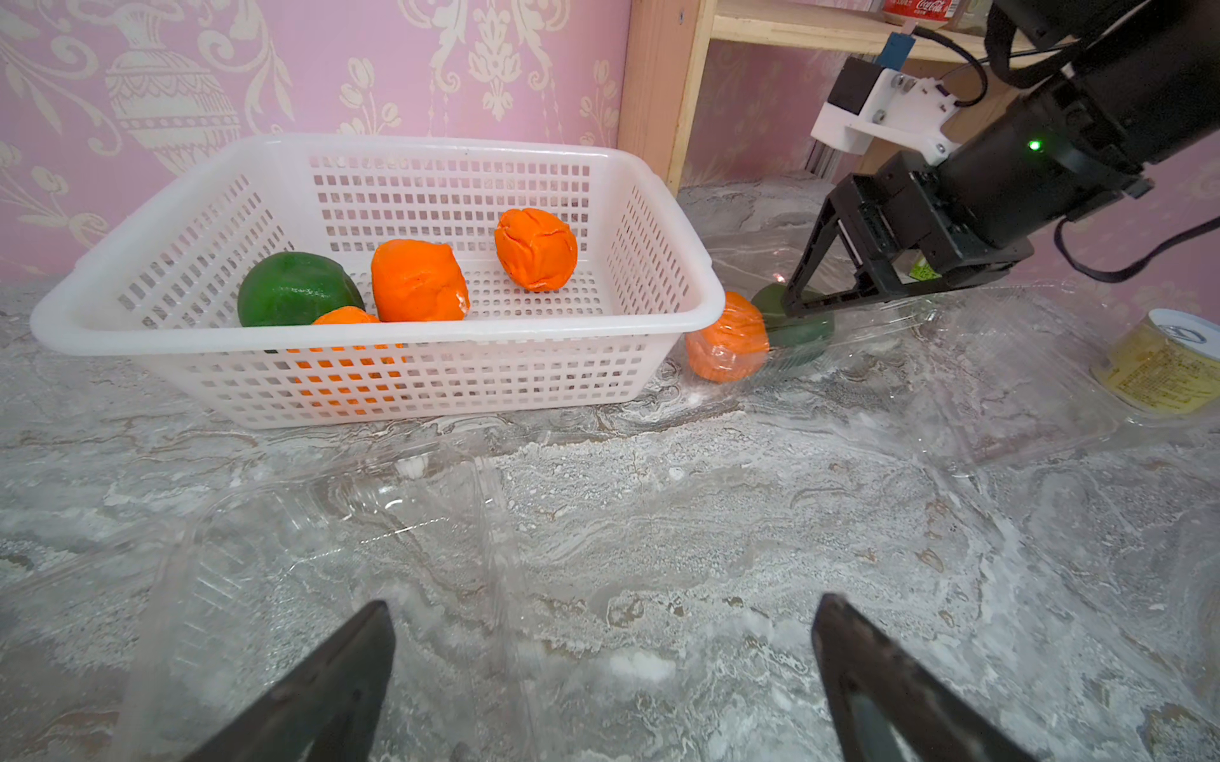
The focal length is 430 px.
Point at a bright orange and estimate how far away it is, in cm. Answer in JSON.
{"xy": [535, 242], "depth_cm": 38.3}
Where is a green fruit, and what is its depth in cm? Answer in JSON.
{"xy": [294, 287], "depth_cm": 28.8}
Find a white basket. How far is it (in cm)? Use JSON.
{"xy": [324, 194], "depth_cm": 38.5}
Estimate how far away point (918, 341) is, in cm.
43.7
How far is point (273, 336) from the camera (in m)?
0.200
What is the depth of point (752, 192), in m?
0.672
